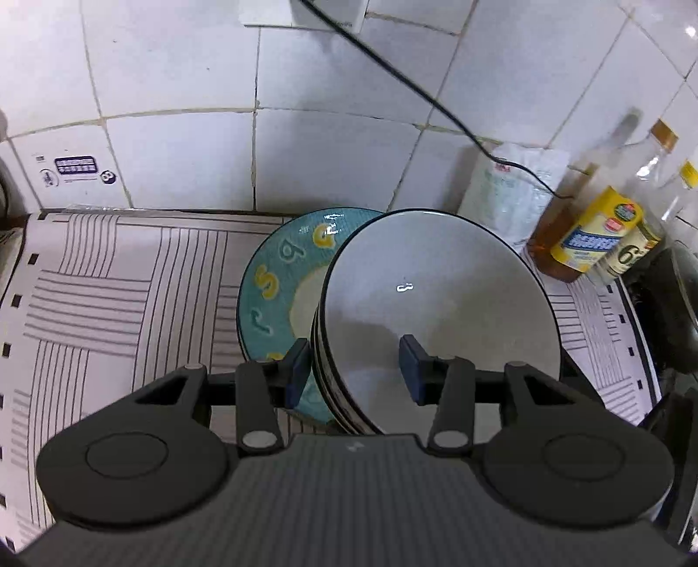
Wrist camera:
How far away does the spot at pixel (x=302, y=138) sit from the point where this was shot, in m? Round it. around 0.27 m
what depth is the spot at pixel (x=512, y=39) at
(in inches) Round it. around 7 in
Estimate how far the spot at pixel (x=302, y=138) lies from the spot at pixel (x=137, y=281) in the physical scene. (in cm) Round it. around 21 cm
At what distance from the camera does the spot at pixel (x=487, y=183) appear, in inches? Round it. around 11 in
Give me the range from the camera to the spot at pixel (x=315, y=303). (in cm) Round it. around 27 cm
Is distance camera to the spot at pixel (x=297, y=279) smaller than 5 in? no
